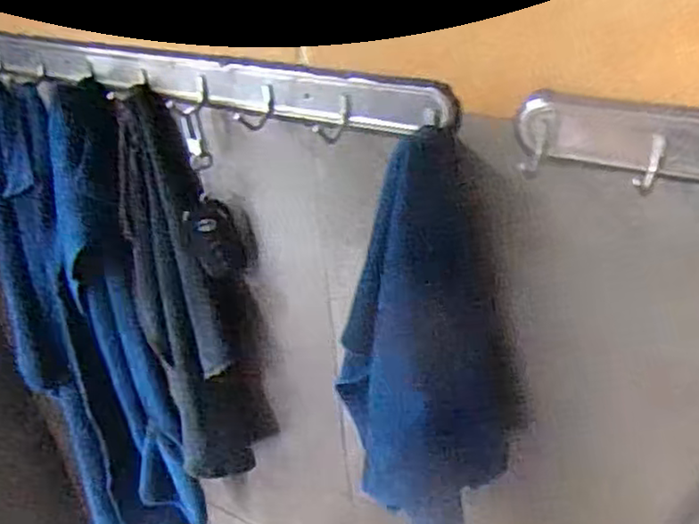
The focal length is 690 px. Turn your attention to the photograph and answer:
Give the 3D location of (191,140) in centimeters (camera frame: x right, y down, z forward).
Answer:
(-12.8, -9.8, 55.9)

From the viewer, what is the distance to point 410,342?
48.4cm

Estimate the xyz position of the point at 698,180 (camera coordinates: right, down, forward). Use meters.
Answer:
(0.194, -0.045, 0.384)

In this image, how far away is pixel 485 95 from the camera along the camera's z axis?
431 millimetres

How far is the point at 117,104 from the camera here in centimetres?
57.8

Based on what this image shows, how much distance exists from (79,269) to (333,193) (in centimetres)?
27.9

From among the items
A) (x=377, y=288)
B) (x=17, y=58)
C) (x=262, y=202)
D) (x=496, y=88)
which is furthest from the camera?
(x=17, y=58)

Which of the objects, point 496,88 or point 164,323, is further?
point 164,323

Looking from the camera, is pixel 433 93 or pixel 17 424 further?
pixel 17 424

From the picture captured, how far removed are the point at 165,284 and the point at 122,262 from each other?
1.88 inches

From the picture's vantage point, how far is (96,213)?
0.628m

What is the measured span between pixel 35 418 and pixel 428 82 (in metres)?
0.952

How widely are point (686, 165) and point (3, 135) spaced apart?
2.005 feet

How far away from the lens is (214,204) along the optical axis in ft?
1.965

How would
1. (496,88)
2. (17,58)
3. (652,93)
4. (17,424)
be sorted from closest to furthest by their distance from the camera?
1. (652,93)
2. (496,88)
3. (17,58)
4. (17,424)

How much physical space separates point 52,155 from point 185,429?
12.00 inches

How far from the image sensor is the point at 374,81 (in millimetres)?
466

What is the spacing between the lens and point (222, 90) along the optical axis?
54.5 cm

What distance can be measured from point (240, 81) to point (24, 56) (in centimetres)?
25.6

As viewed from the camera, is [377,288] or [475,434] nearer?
[377,288]

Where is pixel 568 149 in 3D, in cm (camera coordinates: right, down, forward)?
(13.2, -6.8, 41.7)

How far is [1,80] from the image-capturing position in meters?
0.659

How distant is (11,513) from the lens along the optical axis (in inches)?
44.65
